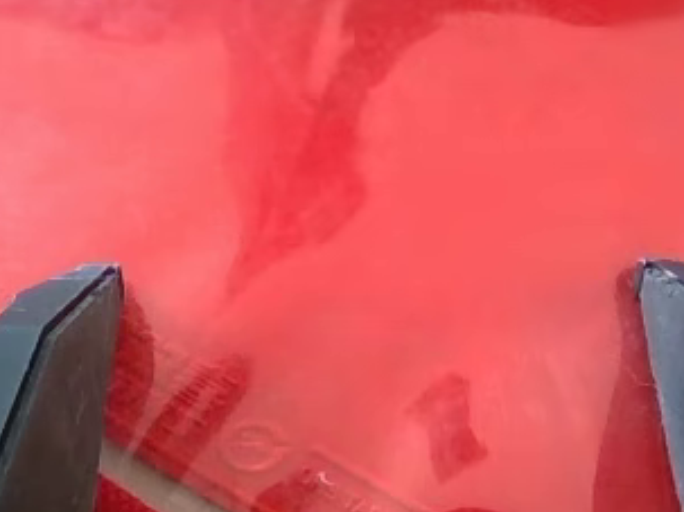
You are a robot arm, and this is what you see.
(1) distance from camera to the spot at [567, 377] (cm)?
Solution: The depth is 12.0cm.
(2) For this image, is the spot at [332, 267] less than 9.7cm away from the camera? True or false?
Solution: False
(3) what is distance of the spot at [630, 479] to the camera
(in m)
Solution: Around 0.115m.
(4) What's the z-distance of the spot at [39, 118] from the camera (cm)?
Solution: About 13.8cm from the camera.
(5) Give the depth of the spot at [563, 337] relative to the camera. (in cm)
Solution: Its depth is about 12.2cm.
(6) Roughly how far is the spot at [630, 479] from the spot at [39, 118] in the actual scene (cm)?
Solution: Close to 10.1cm.
